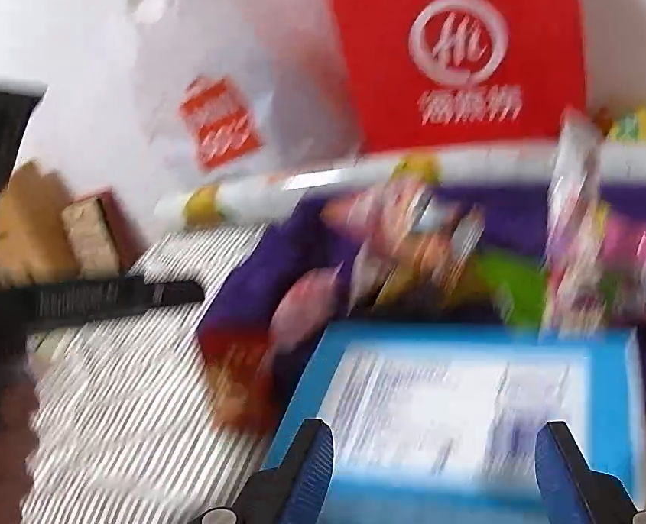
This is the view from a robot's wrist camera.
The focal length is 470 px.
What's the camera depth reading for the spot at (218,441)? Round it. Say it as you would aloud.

Twenty-nine centimetres.

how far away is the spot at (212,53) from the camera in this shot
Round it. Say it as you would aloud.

Forty-four centimetres.

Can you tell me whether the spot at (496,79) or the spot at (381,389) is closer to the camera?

The spot at (381,389).

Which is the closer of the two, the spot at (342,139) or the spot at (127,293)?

The spot at (127,293).

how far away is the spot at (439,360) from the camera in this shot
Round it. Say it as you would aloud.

Twenty-one centimetres.

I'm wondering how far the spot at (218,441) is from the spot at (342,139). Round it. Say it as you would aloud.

Thirty-four centimetres.

